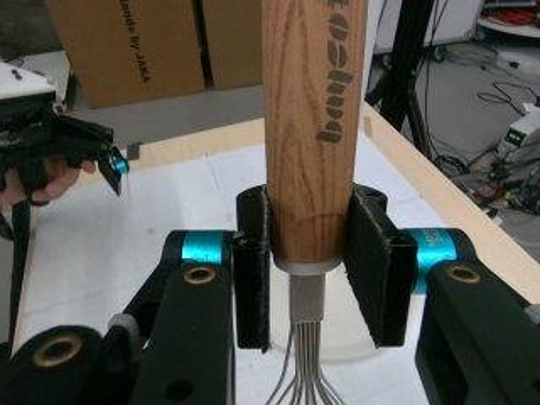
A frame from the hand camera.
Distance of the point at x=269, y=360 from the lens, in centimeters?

34.9 centimeters.

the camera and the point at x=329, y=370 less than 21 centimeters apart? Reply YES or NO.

NO.

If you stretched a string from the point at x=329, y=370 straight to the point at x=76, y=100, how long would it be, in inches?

Estimated: 80.7 inches.

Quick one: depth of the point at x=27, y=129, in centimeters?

I'd say 33.2 centimeters.

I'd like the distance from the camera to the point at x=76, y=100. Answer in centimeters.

It's roughly 193.6 centimeters from the lens.

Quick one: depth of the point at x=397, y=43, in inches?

Estimated at 51.0 inches.

